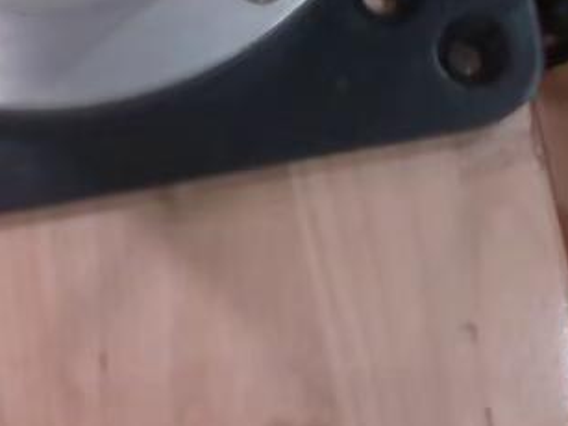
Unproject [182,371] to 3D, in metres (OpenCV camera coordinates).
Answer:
(-0.016, 0.025, 0.176)

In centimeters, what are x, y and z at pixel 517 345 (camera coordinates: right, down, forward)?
(3.8, 2.1, 18.3)

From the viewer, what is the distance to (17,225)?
175 millimetres

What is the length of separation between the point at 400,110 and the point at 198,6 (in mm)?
37

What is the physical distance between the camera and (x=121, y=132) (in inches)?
6.82

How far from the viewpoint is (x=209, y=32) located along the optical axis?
16.7 cm

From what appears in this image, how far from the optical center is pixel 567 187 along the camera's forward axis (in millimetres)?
941

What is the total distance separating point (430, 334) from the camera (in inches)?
7.14

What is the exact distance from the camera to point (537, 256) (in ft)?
0.607

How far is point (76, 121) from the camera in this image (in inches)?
6.69

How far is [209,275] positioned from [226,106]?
0.027m

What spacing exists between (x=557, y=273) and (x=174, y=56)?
0.072 m

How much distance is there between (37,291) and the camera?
174 millimetres

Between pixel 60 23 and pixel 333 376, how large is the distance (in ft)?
0.225

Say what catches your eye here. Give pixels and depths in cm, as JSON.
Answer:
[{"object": "wooden table", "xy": [282, 349], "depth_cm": 17.8}]
